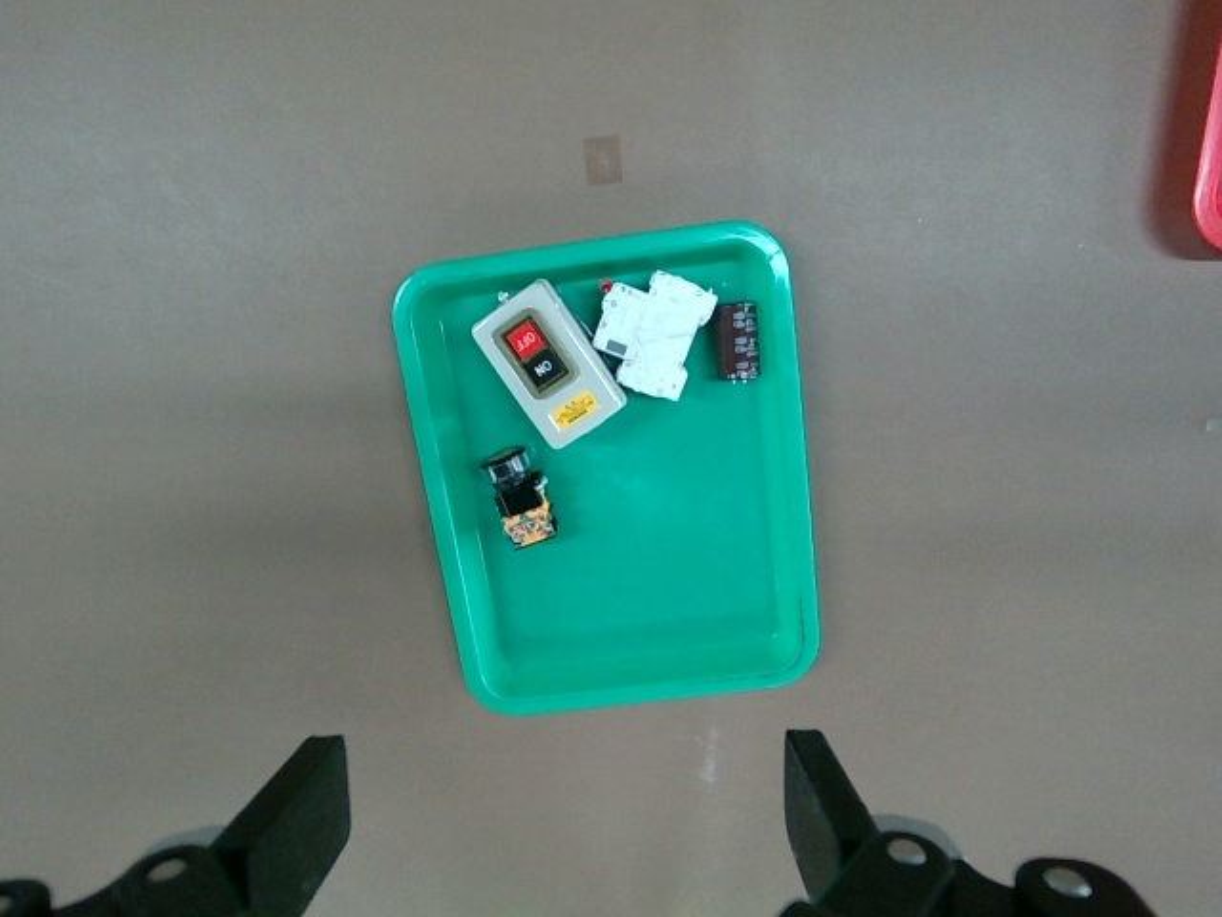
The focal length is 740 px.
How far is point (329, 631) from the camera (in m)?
0.574
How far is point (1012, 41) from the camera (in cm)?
46.7
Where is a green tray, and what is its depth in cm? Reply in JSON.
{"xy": [673, 587], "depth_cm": 55.6}
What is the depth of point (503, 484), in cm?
51.0
